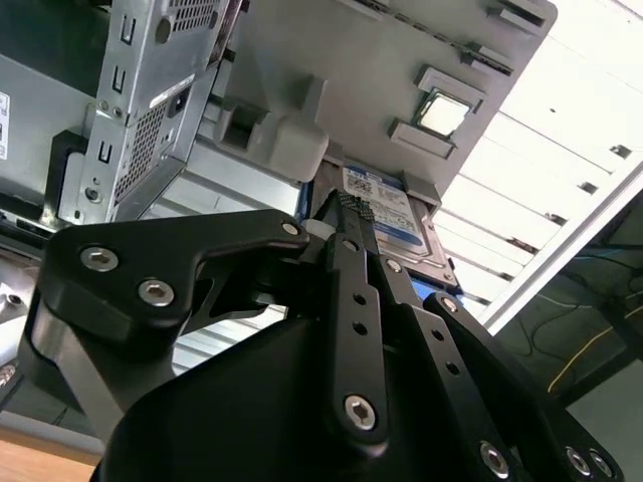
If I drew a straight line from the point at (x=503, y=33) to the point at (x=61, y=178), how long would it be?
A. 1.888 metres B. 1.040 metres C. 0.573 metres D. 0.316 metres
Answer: D
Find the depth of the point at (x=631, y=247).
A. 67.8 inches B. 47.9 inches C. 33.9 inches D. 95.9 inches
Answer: B
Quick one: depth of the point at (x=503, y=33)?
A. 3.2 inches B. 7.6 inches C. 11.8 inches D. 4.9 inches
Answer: C
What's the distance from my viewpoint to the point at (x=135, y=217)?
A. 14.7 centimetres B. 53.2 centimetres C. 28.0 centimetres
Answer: C
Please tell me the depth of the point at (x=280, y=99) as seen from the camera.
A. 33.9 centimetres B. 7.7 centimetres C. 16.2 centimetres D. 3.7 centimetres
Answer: A
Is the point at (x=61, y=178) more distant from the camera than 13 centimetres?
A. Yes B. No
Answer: A
